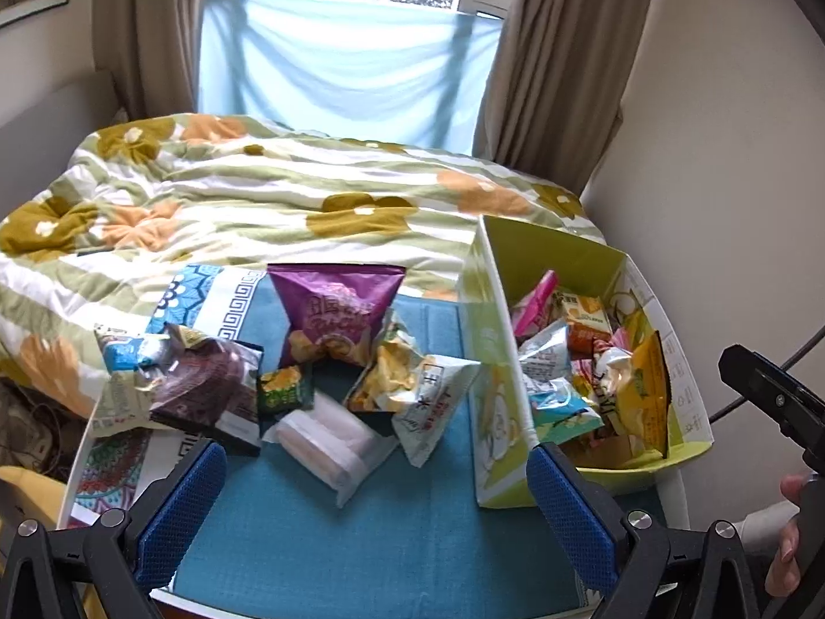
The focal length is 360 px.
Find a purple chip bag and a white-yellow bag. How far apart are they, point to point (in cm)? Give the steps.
Purple chip bag: pixel (336, 312), depth ≈ 34.8 cm
White-yellow bag: pixel (414, 393), depth ≈ 32.0 cm
Difference across the image ≈ 10.6 cm
Depth difference = 34.8 - 32.0 = 2.8 cm
Total distance = √(difference across the image² + depth difference²) = √(10.6² + 2.8²) = 11.0 cm
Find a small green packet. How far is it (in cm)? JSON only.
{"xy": [284, 390], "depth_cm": 34.7}
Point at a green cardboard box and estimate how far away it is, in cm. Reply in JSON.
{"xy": [495, 393], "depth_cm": 31.0}
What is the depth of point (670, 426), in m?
0.309
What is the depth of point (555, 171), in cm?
126.8
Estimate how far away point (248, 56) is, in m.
1.025
